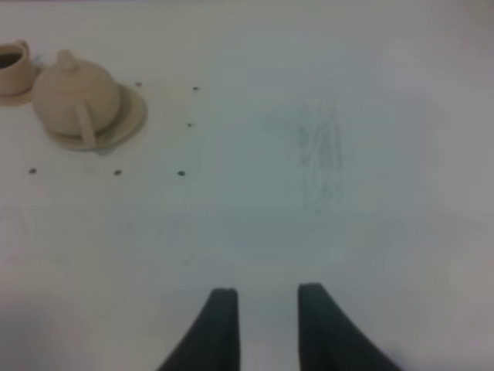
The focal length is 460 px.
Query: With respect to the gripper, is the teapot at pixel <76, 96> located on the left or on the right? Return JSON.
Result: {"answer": "left"}
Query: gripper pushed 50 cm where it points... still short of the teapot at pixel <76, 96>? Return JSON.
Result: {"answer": false}
